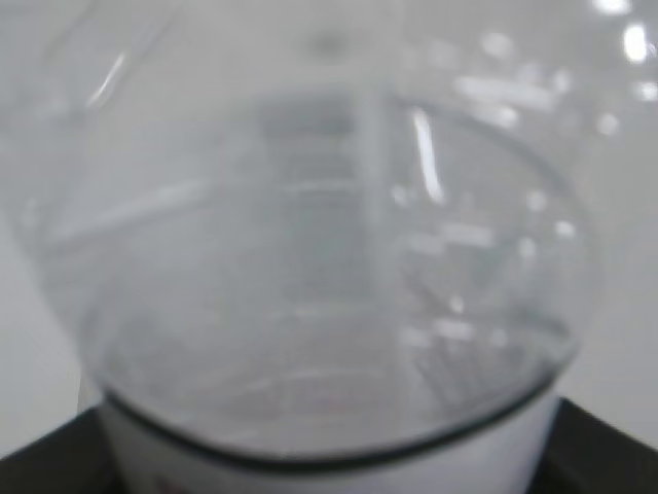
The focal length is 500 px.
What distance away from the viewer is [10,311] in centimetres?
34.7

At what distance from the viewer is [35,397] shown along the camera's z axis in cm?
34.8

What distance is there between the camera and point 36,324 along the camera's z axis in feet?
1.167

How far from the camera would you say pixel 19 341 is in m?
0.349
